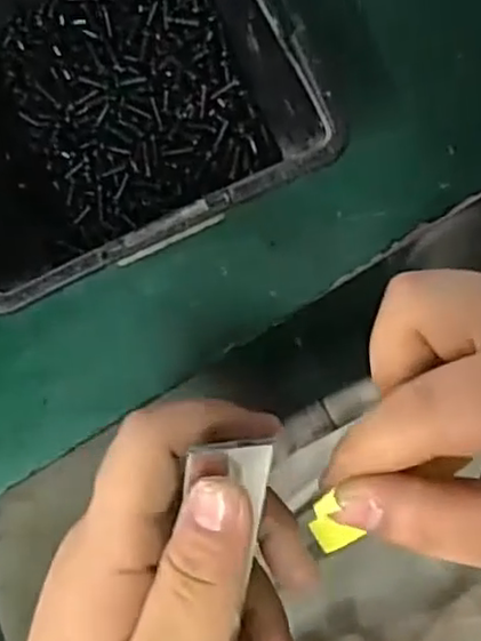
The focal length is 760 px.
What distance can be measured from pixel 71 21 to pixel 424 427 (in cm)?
19.0

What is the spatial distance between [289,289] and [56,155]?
96 mm

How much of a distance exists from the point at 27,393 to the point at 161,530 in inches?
4.12

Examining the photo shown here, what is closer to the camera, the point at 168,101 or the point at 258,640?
the point at 258,640

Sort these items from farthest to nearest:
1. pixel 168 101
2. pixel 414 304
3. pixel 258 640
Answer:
pixel 168 101, pixel 258 640, pixel 414 304

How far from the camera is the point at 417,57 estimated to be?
286 millimetres

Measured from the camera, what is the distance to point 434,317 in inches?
8.05

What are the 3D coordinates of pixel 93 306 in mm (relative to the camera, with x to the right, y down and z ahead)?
(-55, -5, 284)

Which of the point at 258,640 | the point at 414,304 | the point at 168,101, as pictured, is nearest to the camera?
the point at 414,304

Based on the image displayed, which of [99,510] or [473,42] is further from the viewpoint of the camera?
[473,42]

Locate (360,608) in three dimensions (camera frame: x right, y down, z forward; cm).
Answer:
(4.5, 10.9, 27.9)

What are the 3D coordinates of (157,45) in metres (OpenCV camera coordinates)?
(-0.029, -0.095, 0.275)

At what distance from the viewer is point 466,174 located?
282mm

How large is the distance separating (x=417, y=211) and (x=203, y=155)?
3.13 inches

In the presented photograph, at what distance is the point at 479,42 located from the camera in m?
0.287

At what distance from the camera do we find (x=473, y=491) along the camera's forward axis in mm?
198

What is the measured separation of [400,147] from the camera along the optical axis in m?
0.282

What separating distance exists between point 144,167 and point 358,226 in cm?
7.9

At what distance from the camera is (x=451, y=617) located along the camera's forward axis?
24.3 cm

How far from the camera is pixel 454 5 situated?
287 mm

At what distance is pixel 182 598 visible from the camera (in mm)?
194

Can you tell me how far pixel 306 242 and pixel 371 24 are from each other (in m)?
0.082

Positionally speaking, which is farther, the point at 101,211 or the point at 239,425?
the point at 101,211
